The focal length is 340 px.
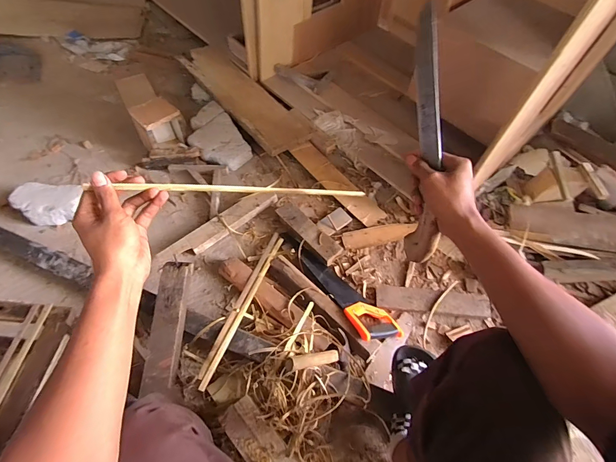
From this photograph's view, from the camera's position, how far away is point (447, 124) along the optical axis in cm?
117.8

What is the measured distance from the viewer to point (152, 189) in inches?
17.30

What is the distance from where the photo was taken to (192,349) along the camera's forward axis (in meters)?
0.84

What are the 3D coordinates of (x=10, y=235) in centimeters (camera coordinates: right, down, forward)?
(-85.3, 1.4, 96.1)

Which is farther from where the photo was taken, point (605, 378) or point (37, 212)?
point (37, 212)

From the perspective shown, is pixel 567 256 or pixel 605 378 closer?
pixel 605 378

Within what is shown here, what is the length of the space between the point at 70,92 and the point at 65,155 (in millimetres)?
343

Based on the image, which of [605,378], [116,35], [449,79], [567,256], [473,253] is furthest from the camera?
[116,35]

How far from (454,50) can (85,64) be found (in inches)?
58.22

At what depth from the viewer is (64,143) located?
121.7 centimetres

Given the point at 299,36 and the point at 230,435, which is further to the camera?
the point at 299,36

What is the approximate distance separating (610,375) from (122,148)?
53.20 inches

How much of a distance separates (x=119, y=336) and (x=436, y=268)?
34.90 inches

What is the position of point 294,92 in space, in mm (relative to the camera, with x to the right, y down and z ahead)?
(-56, -554, 1347)

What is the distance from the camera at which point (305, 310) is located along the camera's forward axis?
871 mm

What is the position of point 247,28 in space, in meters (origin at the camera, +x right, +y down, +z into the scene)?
(-0.220, -0.732, 1.211)

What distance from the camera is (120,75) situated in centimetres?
144.0

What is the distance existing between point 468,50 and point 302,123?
569mm

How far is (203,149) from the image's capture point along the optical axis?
3.770ft

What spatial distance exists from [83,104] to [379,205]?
1205mm

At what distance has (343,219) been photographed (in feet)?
3.51

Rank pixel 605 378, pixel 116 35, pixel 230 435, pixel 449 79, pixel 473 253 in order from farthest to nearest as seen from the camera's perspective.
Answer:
pixel 116 35 → pixel 449 79 → pixel 230 435 → pixel 473 253 → pixel 605 378

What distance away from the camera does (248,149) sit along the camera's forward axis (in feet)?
3.91
